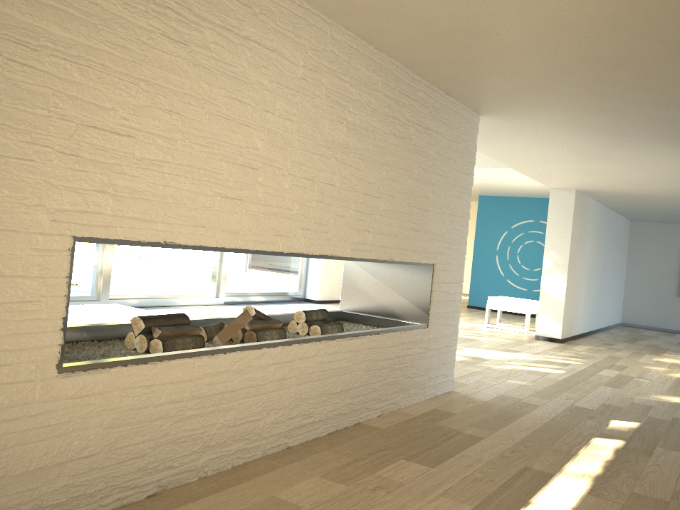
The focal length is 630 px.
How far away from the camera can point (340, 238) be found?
3073 millimetres

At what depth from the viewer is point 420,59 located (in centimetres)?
330

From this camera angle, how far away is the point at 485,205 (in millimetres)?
12110

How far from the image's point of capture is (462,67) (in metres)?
3.36

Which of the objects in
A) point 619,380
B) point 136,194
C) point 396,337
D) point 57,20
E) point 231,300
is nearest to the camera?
point 57,20

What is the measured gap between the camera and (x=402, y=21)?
277 centimetres

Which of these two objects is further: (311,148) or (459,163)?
(459,163)

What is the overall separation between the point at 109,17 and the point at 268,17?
747mm

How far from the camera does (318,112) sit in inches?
112

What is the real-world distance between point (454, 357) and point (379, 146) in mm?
1817

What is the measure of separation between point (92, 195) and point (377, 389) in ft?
6.84

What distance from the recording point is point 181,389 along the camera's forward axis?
7.51ft

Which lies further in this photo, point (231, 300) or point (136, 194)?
point (231, 300)

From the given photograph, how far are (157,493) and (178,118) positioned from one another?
1313 mm

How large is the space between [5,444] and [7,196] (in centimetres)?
68

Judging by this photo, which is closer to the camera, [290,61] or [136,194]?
[136,194]

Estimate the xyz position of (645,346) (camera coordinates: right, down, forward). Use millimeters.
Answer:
(4155, 1244, 8557)

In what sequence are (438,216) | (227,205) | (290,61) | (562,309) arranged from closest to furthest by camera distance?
(227,205)
(290,61)
(438,216)
(562,309)

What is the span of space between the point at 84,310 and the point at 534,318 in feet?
29.0

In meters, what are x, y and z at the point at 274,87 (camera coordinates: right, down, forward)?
(-0.27, -0.68, 2.57)

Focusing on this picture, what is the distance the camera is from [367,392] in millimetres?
3437

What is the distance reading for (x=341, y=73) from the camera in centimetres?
296

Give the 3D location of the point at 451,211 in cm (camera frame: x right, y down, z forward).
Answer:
(74, -29, 416)
